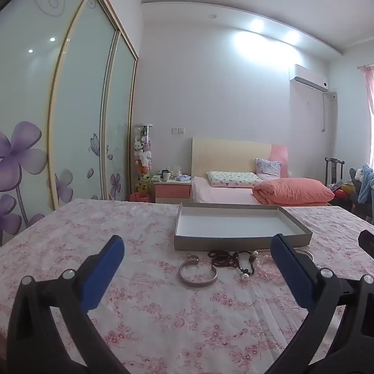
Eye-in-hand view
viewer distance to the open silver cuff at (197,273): 0.276 metres
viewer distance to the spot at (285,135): 2.394 metres
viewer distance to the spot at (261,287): 0.233 metres
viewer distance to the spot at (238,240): 0.332 metres
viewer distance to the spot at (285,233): 0.401 metres
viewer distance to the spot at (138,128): 2.204 metres
